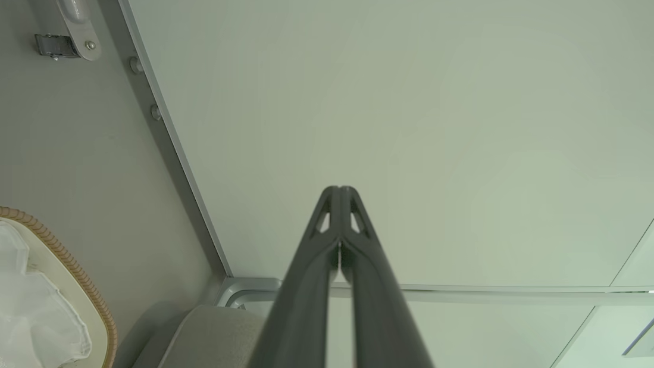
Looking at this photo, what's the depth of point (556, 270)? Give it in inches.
30 inches
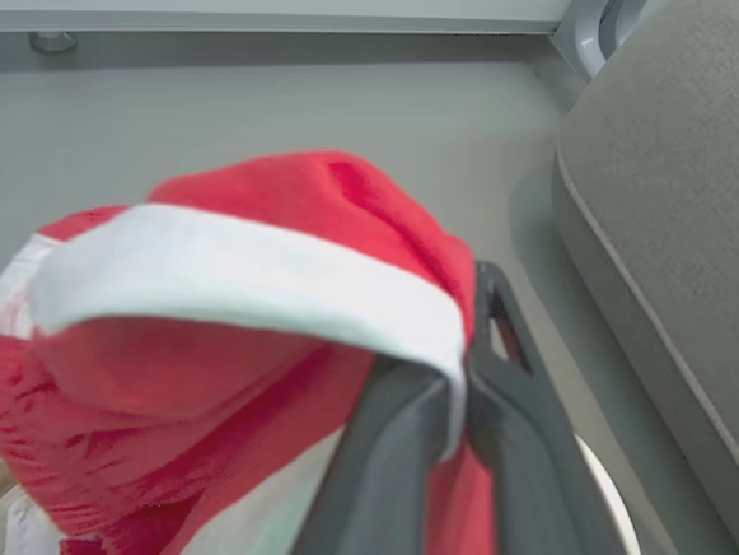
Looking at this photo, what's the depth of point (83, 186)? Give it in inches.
20 inches
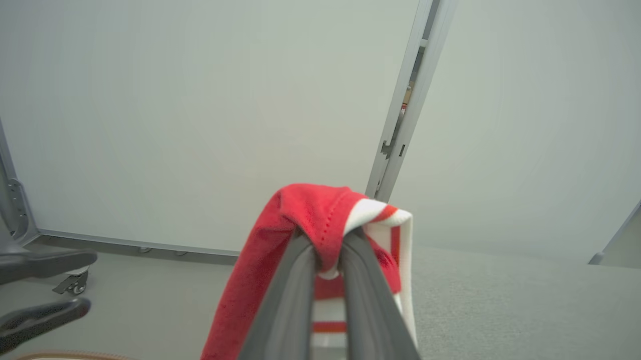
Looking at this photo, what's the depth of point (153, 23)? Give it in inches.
20 inches
